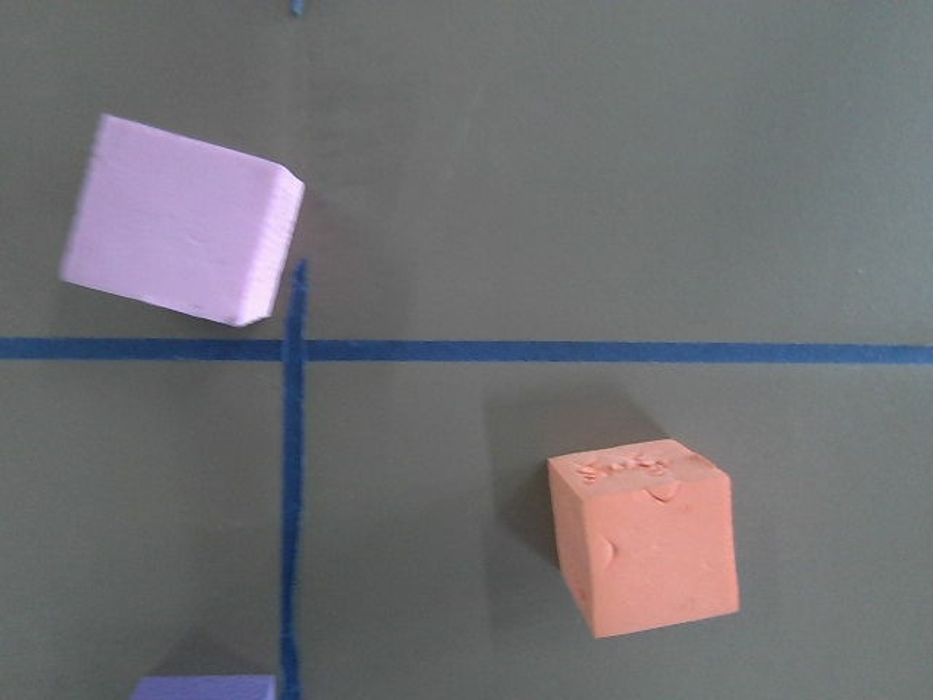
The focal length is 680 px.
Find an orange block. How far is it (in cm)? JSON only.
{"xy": [645, 537], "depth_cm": 26.4}
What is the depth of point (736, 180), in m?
0.314
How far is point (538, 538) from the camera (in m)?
0.324
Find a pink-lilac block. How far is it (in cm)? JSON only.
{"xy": [182, 219], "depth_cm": 23.3}
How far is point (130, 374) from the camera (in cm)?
29.4
